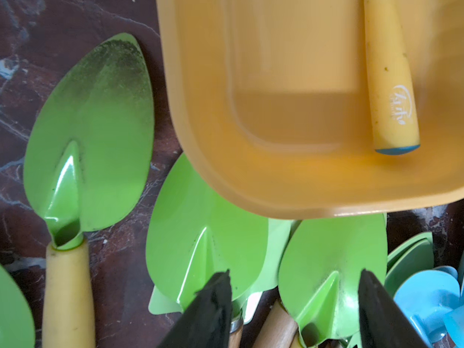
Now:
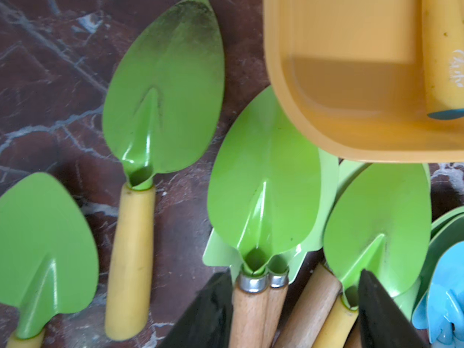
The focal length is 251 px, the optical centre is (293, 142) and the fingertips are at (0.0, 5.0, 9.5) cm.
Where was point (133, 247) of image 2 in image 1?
[64, 309]
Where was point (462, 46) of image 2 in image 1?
[404, 80]
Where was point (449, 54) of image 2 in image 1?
[390, 90]
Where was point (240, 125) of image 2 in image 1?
[178, 169]
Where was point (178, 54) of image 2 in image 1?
[101, 102]
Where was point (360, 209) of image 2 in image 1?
[312, 246]
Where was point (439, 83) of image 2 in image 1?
[382, 120]
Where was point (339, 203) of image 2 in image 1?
[292, 239]
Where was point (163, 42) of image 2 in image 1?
[85, 89]
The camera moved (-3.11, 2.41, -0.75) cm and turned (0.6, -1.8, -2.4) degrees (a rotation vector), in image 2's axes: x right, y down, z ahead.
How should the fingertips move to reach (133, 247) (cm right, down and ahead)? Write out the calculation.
In image 1: (64, 309)
Lens distortion: small
With the camera's turn undone = (64, 309) rotated by (-0.6, 1.8, 2.4) degrees = (70, 299)
Disparity in x = 70 − 133 = -63 px
Pixels from centre = 70 − 293 = -223 px
Depth = (focal length × move right − pixels from centre × move ahead) / disparity = (251 × (-3.11) − (-223) × (-0.75)) / (-63) = (-780.61 − 167.25) / (-63) = -947.86 / (-63) = 15.0 cm
Right of the camera ≈ -9.6 cm
Down from the camera ≈ 5.9 cm
From the fingertips = (right, down, depth) − fingertips = (-9.6, 5.9, 15.0) − (0.0, 5.0, 9.5) = (-9.6, 0.9, 5.5) cm
Would closing now pinch that exact spot? no
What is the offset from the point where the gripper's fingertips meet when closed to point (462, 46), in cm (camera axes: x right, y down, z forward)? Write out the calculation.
In image 1: (404, 80)
Lens distortion: small
With the camera's turn undone = (404, 80) rotated by (-0.6, 1.8, 2.4) degrees = (416, 87)
Disparity in x = 416 − 462 = -46 px
Pixels from centre = 416 − 293 = 123 px
Depth = (focal length × move right − pixels from centre × move ahead) / disparity = (251 × (-3.11) − 123 × (-0.75)) / (-46) = (-780.61 − (-92.25)) / (-46) = -688.36 / (-46) = 15.0 cm
Right of the camera ≈ 10.2 cm
Down from the camera ≈ -5.4 cm
From the fingertips = (right, down, depth) − fingertips = (10.2, -5.4, 15.0) − (0.0, 5.0, 9.5) = (10.2, -10.4, 5.5) cm
Would closing now pinch that exact spot? no
